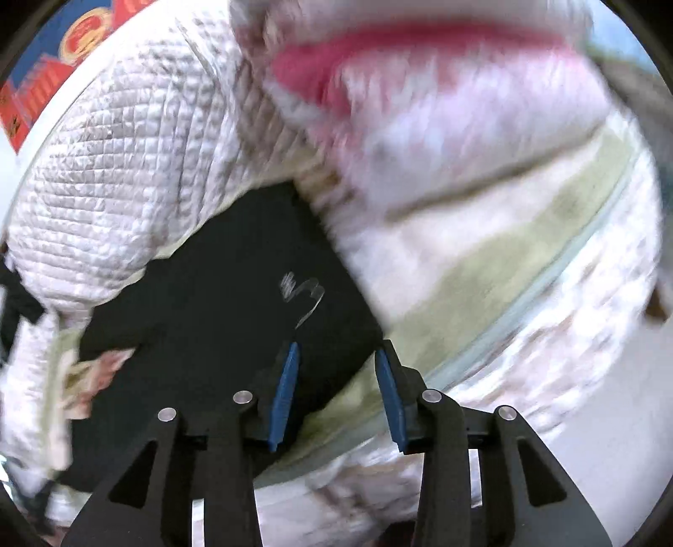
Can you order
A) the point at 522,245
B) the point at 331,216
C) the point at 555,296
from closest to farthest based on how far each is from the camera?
1. the point at 555,296
2. the point at 522,245
3. the point at 331,216

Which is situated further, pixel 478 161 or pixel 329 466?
pixel 478 161

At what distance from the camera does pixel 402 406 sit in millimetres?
75

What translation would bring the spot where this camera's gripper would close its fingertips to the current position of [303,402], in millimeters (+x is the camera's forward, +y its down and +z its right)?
(42, 50, -24)

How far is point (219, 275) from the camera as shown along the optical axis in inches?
11.74

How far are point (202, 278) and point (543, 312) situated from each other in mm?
368

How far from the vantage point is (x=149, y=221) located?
1.434ft

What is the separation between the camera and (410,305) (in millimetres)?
185

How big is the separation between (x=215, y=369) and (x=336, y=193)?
256 mm

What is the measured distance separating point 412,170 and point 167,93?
0.489 metres

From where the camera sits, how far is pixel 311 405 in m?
0.173

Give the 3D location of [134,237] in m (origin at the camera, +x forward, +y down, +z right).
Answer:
(0.442, -0.098, -0.444)

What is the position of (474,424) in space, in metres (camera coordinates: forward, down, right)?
(0.064, 0.045, 0.044)

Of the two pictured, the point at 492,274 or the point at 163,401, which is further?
the point at 163,401

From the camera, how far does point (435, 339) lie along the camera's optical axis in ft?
0.543

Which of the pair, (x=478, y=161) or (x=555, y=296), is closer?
(x=555, y=296)

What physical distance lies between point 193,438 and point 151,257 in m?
0.577

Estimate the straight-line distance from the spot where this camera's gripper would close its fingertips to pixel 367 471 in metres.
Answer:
0.095

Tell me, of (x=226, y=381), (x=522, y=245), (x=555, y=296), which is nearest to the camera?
(x=555, y=296)

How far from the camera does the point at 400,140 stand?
16.0 cm

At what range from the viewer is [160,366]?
254mm

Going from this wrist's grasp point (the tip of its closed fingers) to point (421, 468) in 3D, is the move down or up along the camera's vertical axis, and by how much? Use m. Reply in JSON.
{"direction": "down", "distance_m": 0.084}

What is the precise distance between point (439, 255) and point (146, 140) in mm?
543

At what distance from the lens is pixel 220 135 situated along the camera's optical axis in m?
0.418

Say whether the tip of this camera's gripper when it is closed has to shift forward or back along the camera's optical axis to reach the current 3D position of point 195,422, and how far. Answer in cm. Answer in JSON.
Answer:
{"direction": "back", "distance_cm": 6.4}

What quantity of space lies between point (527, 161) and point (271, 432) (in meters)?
0.297

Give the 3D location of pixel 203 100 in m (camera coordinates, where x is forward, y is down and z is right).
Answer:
(0.361, -0.352, -0.255)
